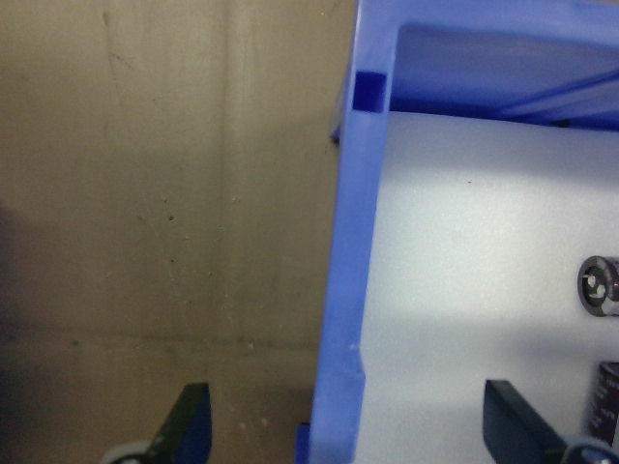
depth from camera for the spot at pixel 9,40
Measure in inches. It's about 9.7 inches away.
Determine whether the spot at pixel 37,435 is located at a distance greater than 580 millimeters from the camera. No
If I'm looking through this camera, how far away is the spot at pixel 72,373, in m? I'd estimate 0.277 meters.
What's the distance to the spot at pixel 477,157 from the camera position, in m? I'd say 0.232 meters.
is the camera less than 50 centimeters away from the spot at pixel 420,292 Yes
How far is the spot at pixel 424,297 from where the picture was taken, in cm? 24.3 centimeters, roughly.
